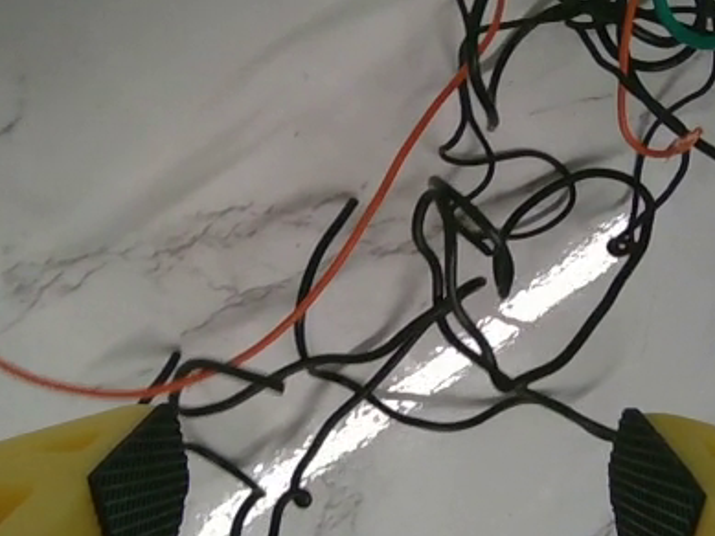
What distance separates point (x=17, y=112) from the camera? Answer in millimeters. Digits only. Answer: 180
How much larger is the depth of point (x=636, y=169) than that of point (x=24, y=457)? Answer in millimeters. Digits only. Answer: 128
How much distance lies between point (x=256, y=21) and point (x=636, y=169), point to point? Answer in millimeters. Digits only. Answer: 116
